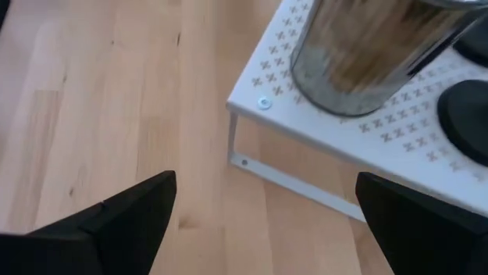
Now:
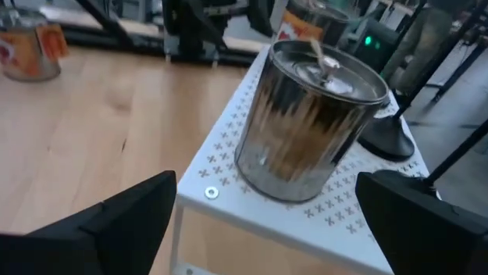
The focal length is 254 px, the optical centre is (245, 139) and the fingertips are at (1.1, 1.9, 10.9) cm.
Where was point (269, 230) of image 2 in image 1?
[319, 142]
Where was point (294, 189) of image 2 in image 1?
[352, 103]
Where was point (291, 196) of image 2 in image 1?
[348, 109]
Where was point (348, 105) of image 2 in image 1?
[445, 8]
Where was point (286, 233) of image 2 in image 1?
[337, 146]
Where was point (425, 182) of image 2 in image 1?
out of view
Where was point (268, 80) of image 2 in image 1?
out of view
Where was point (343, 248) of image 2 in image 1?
[394, 165]
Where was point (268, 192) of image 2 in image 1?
[322, 104]
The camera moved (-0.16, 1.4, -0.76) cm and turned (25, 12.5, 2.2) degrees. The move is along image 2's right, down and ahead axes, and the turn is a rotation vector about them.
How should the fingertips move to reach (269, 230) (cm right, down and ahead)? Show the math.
Match in image 1: (319, 142)
Lens distortion: small
Without the rotation = (319, 142) rotated by (-25, -12.5, -2.2) degrees = (268, 257)
Shift in y = 257 - 230 = 27 px
Pixels from centre = 257 - 139 = 118 px
Depth = (focal length × move down - pixels from centre × move ahead) / shift = (254 × 1.4 - 118 × (-0.76)) / 27 = (355.6 - (-89.68)) / 27 = 445.28 / 27 = 16.5 cm
Right of the camera = (x - centre x) × depth / focal length = (269 - 245) × 16.5 / 254 = 1.6 cm
Down from the camera = (y - centre y) × depth / focal length = (230 - 139) × 16.5 / 254 = 5.9 cm
From the fingertips = (right, down, depth) - fingertips = (1.6, 5.9, 16.5) - (1.1, 1.9, 10.9) = (0.5, 4.0, 5.6) cm
Between the fingers? no
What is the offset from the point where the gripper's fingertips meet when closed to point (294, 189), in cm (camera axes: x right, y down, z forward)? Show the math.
Match in image 1: (352, 103)
Lens distortion: small
Without the rotation = (352, 103) rotated by (-25, -12.5, -2.2) degrees = (294, 212)
Shift in y = 212 - 189 = 23 px
Pixels from centre = 212 - 139 = 73 px
Depth = (focal length × move down - pixels from centre × move ahead) / shift = (254 × 1.4 - 73 × (-0.76)) / 23 = (355.6 - (-55.48)) / 23 = 411.08 / 23 = 17.9 cm
Right of the camera = (x - centre x) × depth / focal length = (294 - 245) × 17.9 / 254 = 3.5 cm
Down from the camera = (y - centre y) × depth / focal length = (189 - 139) × 17.9 / 254 = 3.5 cm
From the fingertips = (right, down, depth) - fingertips = (3.5, 3.5, 17.9) - (1.1, 1.9, 10.9) = (2.4, 1.6, 7.0) cm
Between the fingers? no
